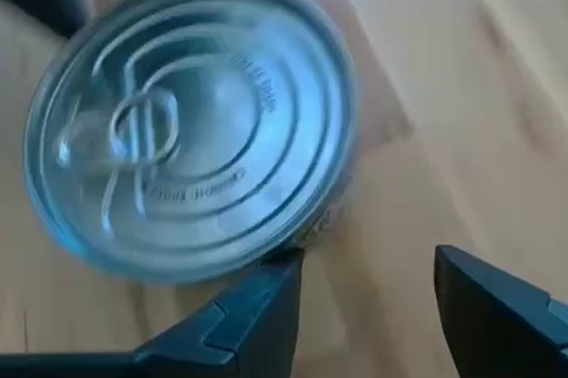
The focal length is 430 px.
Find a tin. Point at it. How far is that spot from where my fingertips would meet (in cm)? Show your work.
Where the fingertips would meet: at (375, 264), depth ≈ 10.9 cm
Tin: at (194, 123), depth ≈ 11.2 cm
Forward = object depth - fingertip depth = 11.2 - 10.9 = 0.3 cm
Right of the fingertips ≈ -4.7 cm
Down from the fingertips ≈ -3.6 cm
Distance = √(forward² + right² + down²) = √(0.3² + (-4.7)² + (-3.6)²) = 5.9 cm
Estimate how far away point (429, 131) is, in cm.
13.8
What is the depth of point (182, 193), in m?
0.106
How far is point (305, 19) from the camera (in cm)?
11.7
